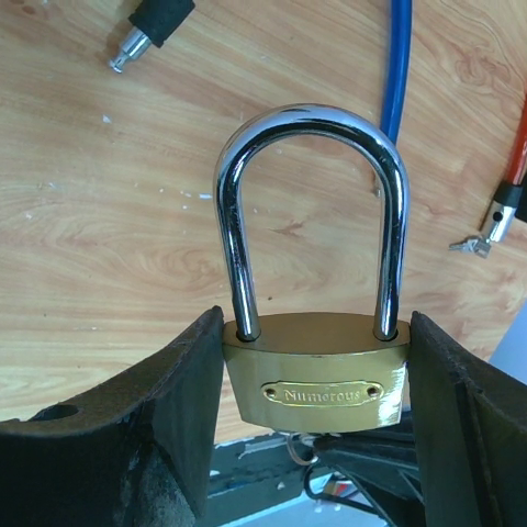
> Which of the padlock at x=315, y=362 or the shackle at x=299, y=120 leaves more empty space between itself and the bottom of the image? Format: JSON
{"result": "the shackle"}
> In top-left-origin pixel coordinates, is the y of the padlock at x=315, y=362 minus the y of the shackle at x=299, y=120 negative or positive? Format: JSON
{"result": "positive"}
